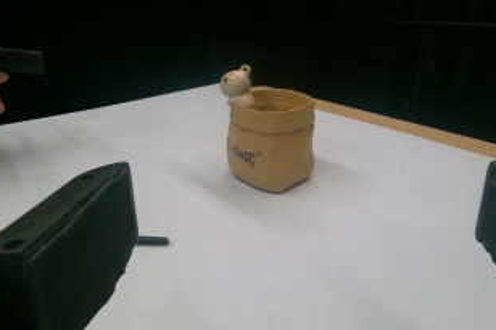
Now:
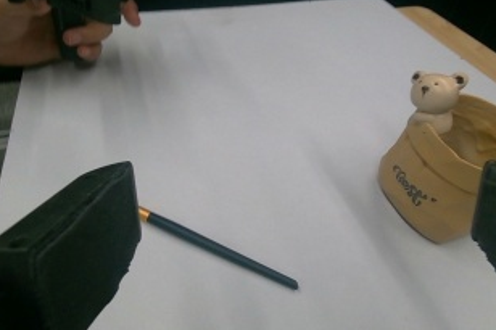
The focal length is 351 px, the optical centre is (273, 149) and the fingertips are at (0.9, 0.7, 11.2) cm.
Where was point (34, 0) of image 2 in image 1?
out of view
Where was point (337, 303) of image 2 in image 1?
[205, 243]
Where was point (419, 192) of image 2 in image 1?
[250, 153]
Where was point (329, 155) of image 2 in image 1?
[189, 168]
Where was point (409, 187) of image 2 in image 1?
[244, 154]
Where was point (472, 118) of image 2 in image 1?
[275, 104]
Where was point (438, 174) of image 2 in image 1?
[254, 131]
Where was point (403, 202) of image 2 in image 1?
[245, 170]
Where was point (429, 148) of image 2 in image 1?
[242, 117]
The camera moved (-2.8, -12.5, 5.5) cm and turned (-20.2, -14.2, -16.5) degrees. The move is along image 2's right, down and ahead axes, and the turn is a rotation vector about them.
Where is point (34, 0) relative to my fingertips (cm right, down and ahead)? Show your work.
Same point in image 1: out of view, so can't triangulate
Estimated depth ≈ 25.1 cm
Right of the camera ≈ -17.2 cm
Down from the camera ≈ -10.8 cm
Offset = (right, down, depth) − fingertips = (-17.2, -10.8, 25.1) − (0.9, 0.7, 11.2) = (-18.1, -11.5, 13.9) cm
Would closing now pinch that exact spot? no
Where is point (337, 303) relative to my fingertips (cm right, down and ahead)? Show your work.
Same point in image 1: (205, 243)
Lens distortion: small
With the camera's turn undone = (205, 243) rotated by (20.2, 14.2, 16.5) degrees = (288, 108)
Disparity in y = 108 − 303 = -195 px
Pixels from centre = 108 − 149 = -41 px
Depth = (focal length × move down − pixels from centre × move ahead) / disparity = (351 × (-12.5) − (-41) × 5.5) / (-195) = (-4387.5 − (-225.5)) / (-195) = -4162 / (-195) = 21.3 cm
Right of the camera = (x − centre x) × depth / focal length = (337 − 273) × 21.3 / 351 = 3.9 cm
Down from the camera = (y − centre y) × depth / focal length = (303 − 149) × 21.3 / 351 = 9.3 cm
Offset = (right, down, depth) − fingertips = (3.9, 9.3, 21.3) − (0.9, 0.7, 11.2) = (3.0, 8.6, 10.1) cm
Would closing now pinch that exact spot? no
